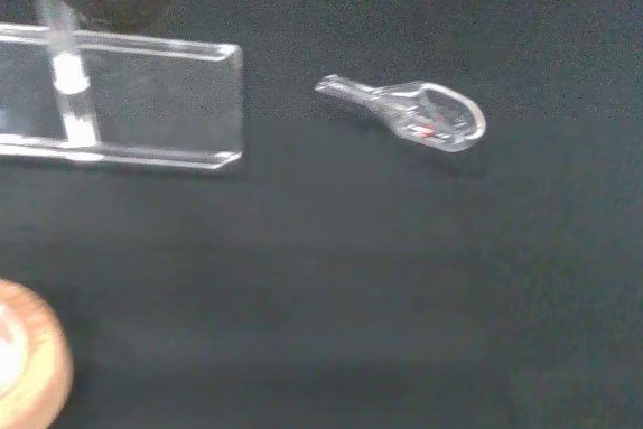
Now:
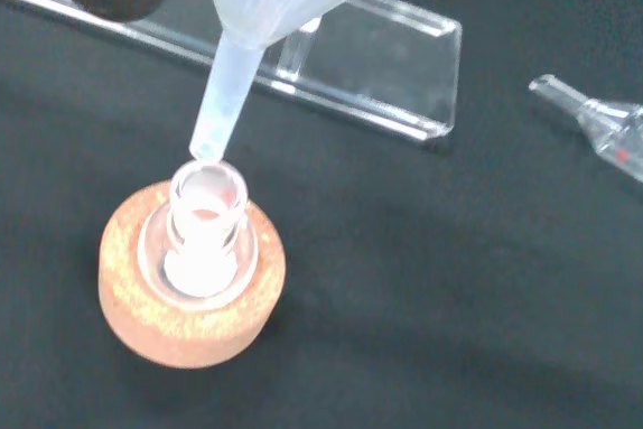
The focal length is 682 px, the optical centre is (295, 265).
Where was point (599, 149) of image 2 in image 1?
[400, 131]
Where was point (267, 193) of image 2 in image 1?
[58, 265]
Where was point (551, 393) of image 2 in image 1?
[369, 386]
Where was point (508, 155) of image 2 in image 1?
[305, 161]
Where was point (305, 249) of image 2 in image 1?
[103, 310]
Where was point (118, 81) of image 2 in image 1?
out of view
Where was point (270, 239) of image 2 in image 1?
[41, 318]
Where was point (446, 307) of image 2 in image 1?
[255, 329]
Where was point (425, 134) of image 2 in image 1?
[216, 164]
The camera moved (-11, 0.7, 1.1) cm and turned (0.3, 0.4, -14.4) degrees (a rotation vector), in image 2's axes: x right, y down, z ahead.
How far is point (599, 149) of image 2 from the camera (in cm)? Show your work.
Match in image 1: (400, 131)
Lens distortion: small
Corrected for the turn = (400, 131) rotated by (-0.3, -0.4, 14.4) degrees = (425, 164)
Shift in x = 425 − 599 = -174 px
Pixels from centre = 425 − 295 = 130 px
Depth = (focal length × move right − pixels from centre × move ahead) ÷ shift = (682 × (-11) − 130 × 1.1) ÷ (-174) = (-7502 − 143) ÷ (-174) = -7645 ÷ (-174) = 43.9 cm
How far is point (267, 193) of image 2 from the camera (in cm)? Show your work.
Match in image 1: (58, 265)
Lens distortion: small
Corrected for the turn = (58, 265) rotated by (-0.3, -0.4, 14.4) degrees = (60, 209)
Shift in x = 60 − 267 = -207 px
Pixels from centre = 60 − 295 = -235 px
Depth = (focal length × move right − pixels from centre × move ahead) ÷ shift = (682 × (-11) − (-235) × 1.1) ÷ (-207) = (-7502 − (-258.5)) ÷ (-207) = -7243.5 ÷ (-207) = 35.0 cm
